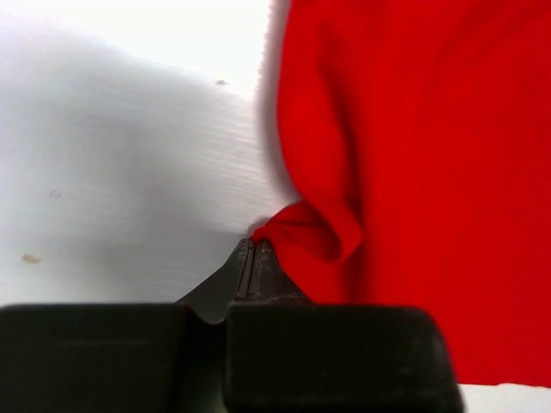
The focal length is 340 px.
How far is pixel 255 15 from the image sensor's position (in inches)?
4.64

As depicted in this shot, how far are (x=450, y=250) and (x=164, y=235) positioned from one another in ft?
0.47

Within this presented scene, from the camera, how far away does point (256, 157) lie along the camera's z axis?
0.14m

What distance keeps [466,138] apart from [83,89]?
158 millimetres

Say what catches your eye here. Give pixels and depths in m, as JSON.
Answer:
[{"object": "shirt", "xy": [413, 172], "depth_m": 0.154}]

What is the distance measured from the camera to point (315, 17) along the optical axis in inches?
4.67

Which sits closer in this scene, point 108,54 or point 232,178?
point 108,54

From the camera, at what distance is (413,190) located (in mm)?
158

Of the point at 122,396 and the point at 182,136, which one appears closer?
the point at 122,396

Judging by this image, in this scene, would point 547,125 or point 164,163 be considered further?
point 547,125

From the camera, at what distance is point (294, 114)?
0.431ft

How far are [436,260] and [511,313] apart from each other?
7.4 cm

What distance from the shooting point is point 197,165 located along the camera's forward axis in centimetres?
13.3

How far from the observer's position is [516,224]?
0.583 feet

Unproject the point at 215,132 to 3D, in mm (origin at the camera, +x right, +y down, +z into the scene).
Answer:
(-20, -30, 130)

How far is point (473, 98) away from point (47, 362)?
0.557 ft

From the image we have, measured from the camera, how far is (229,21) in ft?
0.38

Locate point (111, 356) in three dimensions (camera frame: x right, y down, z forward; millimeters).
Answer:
(-15, 14, 32)
